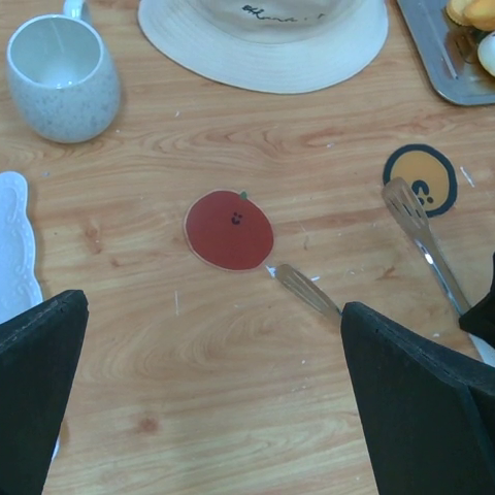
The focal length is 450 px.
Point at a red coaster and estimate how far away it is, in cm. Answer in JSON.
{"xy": [227, 226], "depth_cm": 42.6}
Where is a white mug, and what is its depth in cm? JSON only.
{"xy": [71, 103], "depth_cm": 36.9}
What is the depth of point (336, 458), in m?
0.368
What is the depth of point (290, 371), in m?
0.387
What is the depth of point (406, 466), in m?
0.097
